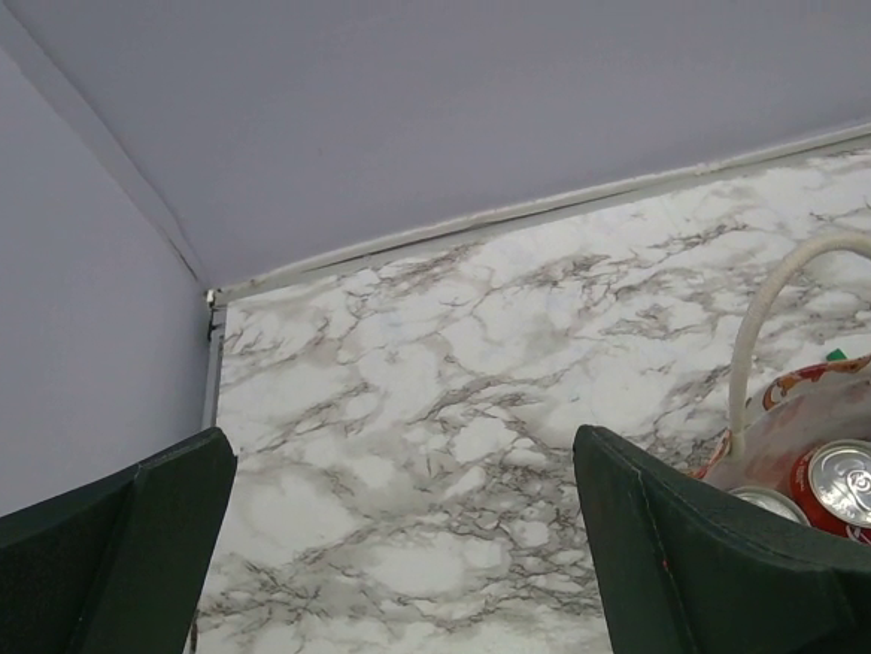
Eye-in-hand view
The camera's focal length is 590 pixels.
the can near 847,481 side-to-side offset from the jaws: right by 25 cm
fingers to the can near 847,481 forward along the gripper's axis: 8 cm
